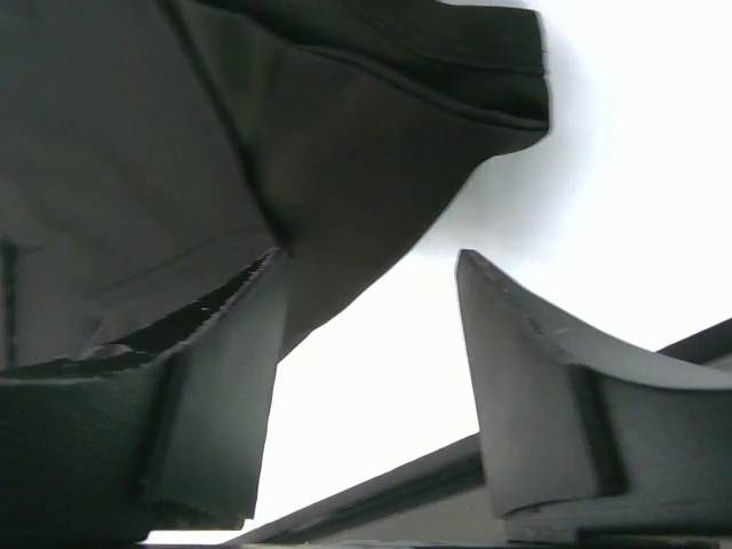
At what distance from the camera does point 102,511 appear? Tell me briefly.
From the lens, point 102,511 is about 6.1 cm away.
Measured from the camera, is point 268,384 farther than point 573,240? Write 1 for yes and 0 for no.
0
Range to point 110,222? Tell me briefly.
From where the picture was taken, point 110,222 is about 24.2 cm away.
